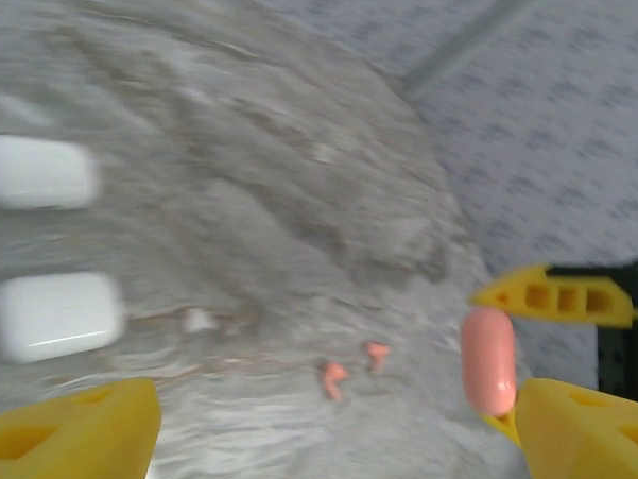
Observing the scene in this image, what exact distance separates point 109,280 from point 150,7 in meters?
0.283

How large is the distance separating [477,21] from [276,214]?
601 mm

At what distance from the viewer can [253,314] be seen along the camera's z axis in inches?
13.22

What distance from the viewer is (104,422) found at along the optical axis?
2.83 inches

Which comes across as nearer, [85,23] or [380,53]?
[85,23]

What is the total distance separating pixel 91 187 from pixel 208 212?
0.093m

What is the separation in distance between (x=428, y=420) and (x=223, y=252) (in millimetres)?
284

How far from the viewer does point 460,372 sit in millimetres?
532

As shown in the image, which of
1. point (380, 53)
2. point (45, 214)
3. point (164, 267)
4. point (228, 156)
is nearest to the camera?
point (45, 214)

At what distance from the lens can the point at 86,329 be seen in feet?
0.739

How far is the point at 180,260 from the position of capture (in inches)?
12.12

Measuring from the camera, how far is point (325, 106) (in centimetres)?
57.1

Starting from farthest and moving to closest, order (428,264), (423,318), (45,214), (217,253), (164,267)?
(428,264), (423,318), (217,253), (164,267), (45,214)

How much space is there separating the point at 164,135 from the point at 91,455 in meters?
0.317

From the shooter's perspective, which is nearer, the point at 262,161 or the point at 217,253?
the point at 217,253

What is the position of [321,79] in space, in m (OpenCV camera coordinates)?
(0.003, -0.228, 0.594)

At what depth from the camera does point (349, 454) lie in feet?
1.109

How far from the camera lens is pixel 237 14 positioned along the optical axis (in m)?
0.507

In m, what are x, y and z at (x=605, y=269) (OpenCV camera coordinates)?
(0.114, 0.012, 0.163)

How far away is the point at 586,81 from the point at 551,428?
2.424ft

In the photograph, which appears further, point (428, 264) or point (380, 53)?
point (380, 53)

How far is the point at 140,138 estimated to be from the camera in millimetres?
328

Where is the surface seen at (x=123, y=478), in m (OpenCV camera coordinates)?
(-0.037, 0.046, 0.079)
